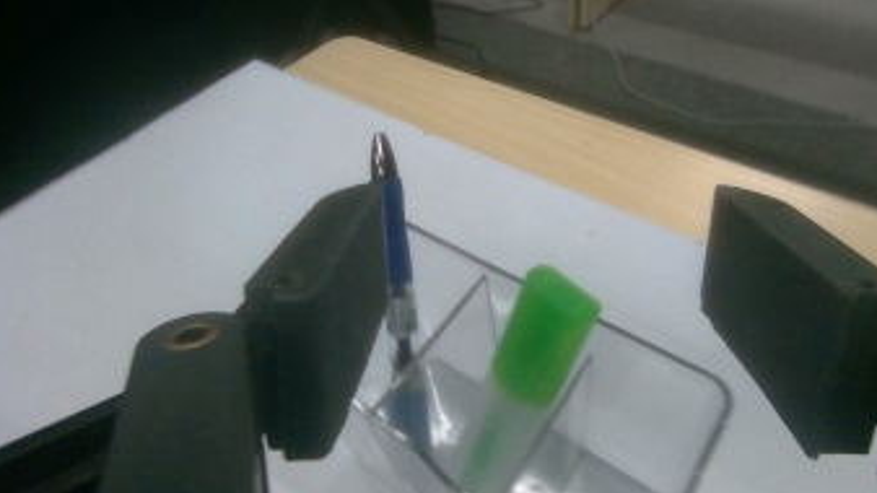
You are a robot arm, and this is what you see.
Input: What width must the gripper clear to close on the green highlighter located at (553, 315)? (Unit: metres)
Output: Approx. 0.022 metres.
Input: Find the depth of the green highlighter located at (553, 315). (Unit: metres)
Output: Approx. 0.164 metres.
